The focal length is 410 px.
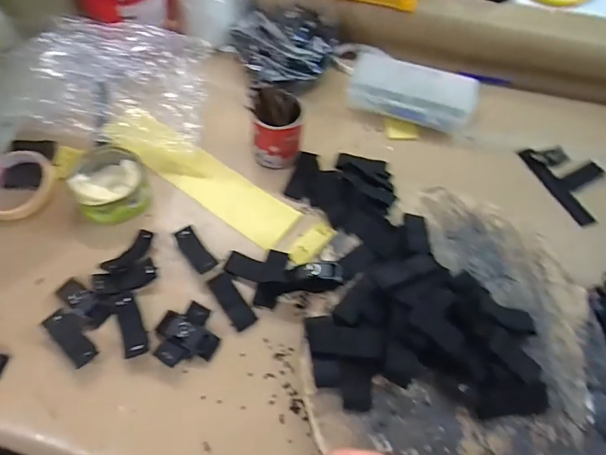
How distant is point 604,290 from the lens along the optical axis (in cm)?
46.6

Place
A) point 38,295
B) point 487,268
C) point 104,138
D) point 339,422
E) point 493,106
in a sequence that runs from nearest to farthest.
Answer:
point 339,422
point 38,295
point 487,268
point 104,138
point 493,106

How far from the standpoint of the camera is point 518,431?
36.5 cm

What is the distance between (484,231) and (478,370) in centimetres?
17.8

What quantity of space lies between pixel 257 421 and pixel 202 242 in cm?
19.6

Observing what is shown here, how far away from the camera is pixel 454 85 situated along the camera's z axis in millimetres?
582

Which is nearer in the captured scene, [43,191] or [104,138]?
[43,191]

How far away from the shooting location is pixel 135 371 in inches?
14.63

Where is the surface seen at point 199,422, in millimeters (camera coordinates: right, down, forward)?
(-93, 174, 354)

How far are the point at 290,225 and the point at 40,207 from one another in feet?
0.986

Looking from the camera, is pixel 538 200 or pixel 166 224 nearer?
pixel 166 224

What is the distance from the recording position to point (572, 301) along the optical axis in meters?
0.444

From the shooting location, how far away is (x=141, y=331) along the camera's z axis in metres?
0.391

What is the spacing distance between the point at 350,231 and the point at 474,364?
18.1 centimetres

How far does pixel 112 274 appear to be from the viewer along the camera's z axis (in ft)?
1.341

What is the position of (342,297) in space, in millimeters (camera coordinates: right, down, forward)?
(39, 71, 412)

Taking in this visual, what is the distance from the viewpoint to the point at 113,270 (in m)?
0.410

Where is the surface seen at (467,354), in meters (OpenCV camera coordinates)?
(0.145, 0.113, 0.370)

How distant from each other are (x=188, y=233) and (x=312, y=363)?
199 mm

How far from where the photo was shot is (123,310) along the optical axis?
0.400m

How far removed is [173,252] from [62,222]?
147mm

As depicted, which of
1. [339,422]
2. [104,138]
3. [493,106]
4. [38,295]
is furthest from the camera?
[493,106]

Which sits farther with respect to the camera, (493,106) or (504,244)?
(493,106)
